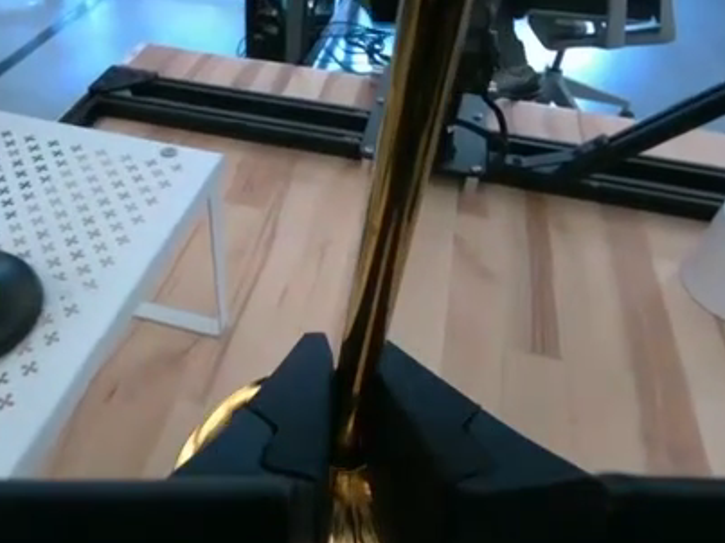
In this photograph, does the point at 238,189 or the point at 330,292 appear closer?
the point at 330,292

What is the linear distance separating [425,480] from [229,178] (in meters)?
0.554

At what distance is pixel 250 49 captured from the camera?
2418 millimetres

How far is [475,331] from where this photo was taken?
481 millimetres

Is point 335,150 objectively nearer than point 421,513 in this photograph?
No

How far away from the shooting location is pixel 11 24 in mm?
2630

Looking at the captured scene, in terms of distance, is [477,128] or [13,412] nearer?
[13,412]

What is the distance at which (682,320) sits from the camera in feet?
1.700

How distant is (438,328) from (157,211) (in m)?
0.258

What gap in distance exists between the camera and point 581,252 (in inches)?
22.33

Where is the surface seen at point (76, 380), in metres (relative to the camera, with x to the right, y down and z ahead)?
(-0.117, 0.045, 0.227)

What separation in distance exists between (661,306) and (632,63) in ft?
9.246

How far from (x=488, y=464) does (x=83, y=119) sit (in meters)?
0.677

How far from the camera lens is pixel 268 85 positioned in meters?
0.723

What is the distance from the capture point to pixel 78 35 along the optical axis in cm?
262.6

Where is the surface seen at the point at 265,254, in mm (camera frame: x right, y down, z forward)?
(-88, -15, 515)

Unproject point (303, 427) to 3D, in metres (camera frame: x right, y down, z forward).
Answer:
(-0.007, 0.019, 0.070)

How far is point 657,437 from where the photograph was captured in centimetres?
43.4

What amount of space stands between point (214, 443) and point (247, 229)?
48.4 centimetres

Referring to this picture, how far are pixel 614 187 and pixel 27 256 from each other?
549mm

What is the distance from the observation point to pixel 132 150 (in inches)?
13.23

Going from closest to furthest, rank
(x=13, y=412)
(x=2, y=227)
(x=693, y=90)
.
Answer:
(x=13, y=412) → (x=2, y=227) → (x=693, y=90)

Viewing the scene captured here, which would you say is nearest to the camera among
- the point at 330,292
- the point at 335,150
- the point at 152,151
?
the point at 152,151
